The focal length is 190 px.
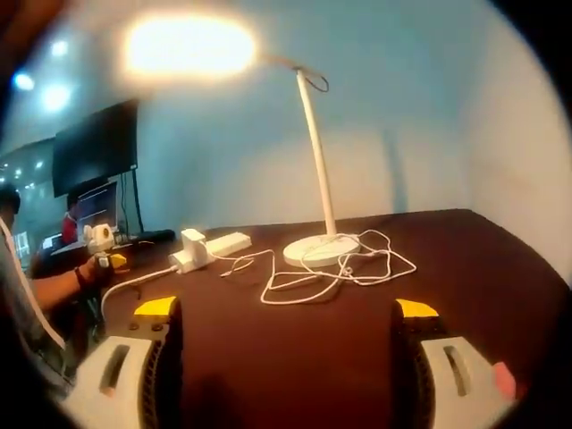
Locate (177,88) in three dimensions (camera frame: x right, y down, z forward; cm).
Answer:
(-94.3, -111.1, 115.0)

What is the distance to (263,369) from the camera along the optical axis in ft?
0.35

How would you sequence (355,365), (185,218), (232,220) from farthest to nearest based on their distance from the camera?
(185,218) > (232,220) > (355,365)

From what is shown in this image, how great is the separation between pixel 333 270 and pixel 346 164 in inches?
17.44

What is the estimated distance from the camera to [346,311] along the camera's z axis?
0.16m

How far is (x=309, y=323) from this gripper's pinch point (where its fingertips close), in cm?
5.5

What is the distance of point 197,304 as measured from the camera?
0.713 ft

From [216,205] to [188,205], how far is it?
1.214 ft

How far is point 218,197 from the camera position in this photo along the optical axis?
3.328ft

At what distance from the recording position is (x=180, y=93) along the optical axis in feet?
3.67

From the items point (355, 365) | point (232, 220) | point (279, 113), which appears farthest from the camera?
point (232, 220)

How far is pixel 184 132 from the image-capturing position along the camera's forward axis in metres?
1.13

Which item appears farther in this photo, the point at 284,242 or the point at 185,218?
the point at 185,218

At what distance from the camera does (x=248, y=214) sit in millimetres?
906

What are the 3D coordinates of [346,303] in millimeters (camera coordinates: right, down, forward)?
(62, 91, 176)

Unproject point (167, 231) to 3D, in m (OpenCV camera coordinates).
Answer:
(-1.080, 0.132, 1.473)

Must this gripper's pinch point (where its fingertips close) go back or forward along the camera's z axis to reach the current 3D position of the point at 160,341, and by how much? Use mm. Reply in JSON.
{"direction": "back", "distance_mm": 77}

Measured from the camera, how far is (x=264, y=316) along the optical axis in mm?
180

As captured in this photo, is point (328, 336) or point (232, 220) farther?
point (232, 220)

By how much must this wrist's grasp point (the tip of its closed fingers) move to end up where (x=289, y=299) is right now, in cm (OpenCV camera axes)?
(-0.8, 4.2, 7.9)

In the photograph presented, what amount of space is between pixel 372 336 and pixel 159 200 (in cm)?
200.3

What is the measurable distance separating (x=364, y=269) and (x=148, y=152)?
2323 millimetres

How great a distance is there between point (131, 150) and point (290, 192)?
2.470 ft

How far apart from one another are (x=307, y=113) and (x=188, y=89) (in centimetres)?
130.6

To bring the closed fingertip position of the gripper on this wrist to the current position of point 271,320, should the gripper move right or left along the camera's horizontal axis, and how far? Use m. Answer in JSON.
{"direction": "left", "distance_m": 0.027}

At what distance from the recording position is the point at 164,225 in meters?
1.62

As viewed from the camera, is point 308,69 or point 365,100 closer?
point 308,69
